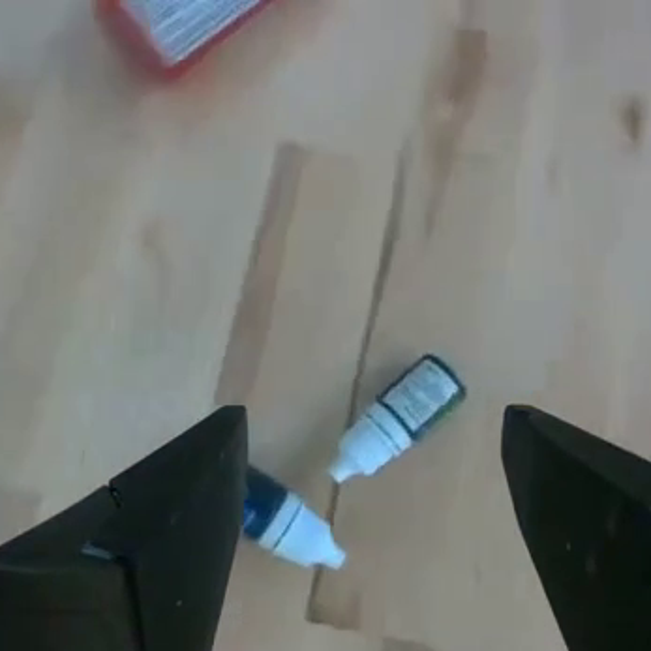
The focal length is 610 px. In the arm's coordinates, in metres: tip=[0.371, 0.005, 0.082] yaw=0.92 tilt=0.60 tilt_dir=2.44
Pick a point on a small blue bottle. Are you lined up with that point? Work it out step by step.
Small blue bottle: at (286, 528)
Where the gripper would land, going straight down: (356, 457)
Gap right in the picture ≈ -0.021 m
Gap up in the picture ≈ -0.021 m
Picture right, in the arm's axes = (cos(yaw), sin(yaw)) = (cos(0.92), sin(0.92)) = (0.606, 0.796)
Picture up, in the arm's axes = (-sin(yaw), cos(yaw)) = (-0.796, 0.606)
Move = gap right × picture right + gap up × picture up = -0.021 × (0.606, 0.796) + (-0.021) × (-0.796, 0.606) = (0.004, -0.029) m
Target = tip + move = (0.371, 0.005) + (0.004, -0.029) = (0.375, -0.024) m
Distance to move = √(0.004² + (-0.029)²) = 0.029 m
Lined up (within 0.02 m)? 0.029 ≥ 0.02, so no
